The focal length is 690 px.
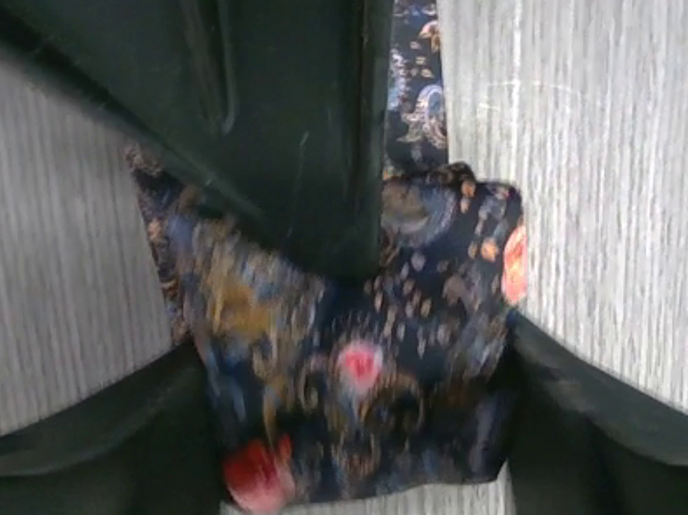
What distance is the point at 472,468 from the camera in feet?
0.387

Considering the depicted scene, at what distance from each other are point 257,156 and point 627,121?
0.099m

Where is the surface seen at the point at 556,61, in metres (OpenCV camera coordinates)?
(0.048, -0.044, 0.149)

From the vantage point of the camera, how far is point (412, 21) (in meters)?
0.129

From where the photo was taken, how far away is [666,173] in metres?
0.158

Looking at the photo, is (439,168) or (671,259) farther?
(671,259)

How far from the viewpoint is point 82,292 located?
0.153 m

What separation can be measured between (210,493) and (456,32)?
0.104 meters

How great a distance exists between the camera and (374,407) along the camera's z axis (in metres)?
0.114

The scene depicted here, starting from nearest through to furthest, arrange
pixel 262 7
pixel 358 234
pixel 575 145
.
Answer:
pixel 262 7, pixel 358 234, pixel 575 145

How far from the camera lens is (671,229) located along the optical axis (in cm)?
16.2

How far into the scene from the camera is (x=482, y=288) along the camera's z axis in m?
0.114

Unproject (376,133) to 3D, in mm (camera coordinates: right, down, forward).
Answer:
(5, -17, 95)

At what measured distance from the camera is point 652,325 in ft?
0.551

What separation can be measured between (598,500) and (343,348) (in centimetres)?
4.7

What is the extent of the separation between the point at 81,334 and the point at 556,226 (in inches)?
4.35

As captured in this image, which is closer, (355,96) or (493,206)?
(355,96)
